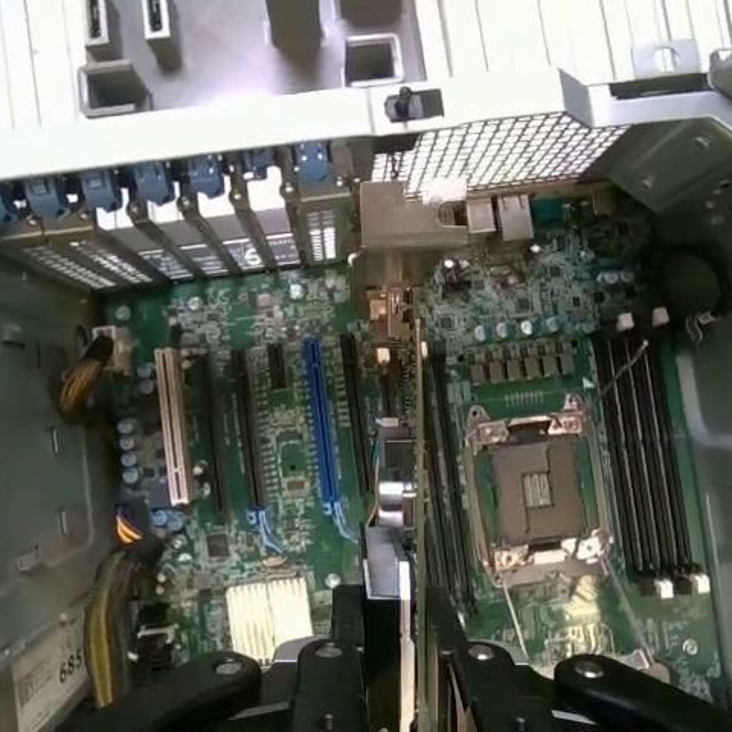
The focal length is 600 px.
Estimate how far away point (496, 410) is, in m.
0.34
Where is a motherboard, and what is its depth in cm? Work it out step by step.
Location: (258, 388)
Edge pixels: (150, 510), (686, 439)
Size in pixels = sqrt((686 - 150)**2 + (510 - 439)**2) = 541 px
True size ~ 30.7 cm
Depth = focal length * true size / size in pixels = 600 * 30.7 / 541 = 34.0 cm
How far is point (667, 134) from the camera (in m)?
0.24
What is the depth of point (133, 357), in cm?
34.3
